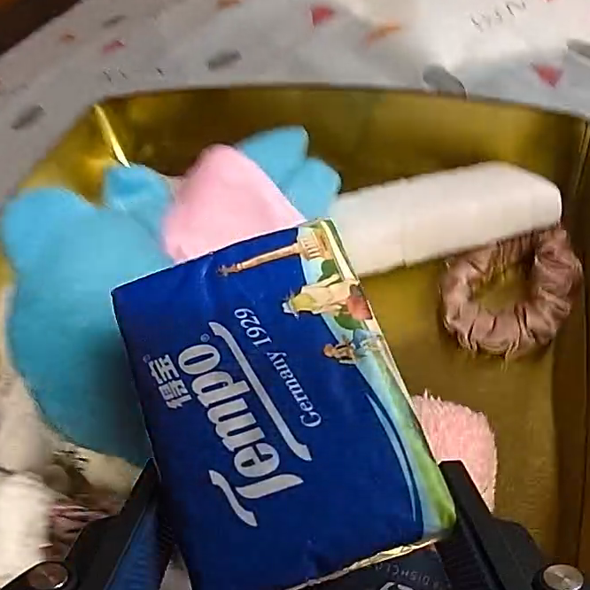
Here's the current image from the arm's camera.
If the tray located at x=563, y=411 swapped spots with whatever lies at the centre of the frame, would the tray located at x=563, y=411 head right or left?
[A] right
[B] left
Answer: B
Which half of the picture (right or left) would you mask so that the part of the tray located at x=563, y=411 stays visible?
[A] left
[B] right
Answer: A
